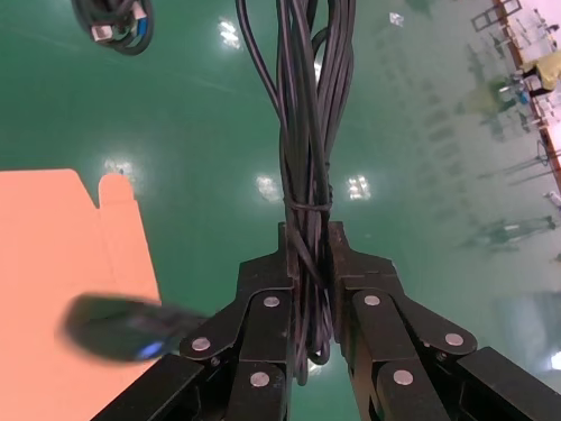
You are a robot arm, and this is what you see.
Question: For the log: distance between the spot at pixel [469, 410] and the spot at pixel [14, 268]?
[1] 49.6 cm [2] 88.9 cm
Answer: 1

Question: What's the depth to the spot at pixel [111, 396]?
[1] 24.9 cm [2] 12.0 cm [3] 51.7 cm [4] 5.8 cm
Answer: 3

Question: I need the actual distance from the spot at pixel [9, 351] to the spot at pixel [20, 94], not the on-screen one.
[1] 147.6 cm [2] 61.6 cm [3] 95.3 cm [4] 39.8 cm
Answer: 4

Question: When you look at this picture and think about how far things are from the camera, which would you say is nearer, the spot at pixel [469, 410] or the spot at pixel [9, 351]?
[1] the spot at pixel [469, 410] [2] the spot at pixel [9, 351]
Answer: 1

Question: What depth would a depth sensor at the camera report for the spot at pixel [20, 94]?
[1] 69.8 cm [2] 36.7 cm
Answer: 1

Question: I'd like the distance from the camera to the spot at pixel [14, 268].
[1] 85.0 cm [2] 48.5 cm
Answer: 2

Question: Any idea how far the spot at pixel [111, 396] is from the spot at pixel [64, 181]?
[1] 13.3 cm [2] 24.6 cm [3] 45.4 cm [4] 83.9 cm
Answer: 2

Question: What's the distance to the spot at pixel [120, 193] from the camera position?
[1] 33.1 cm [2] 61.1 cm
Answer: 2

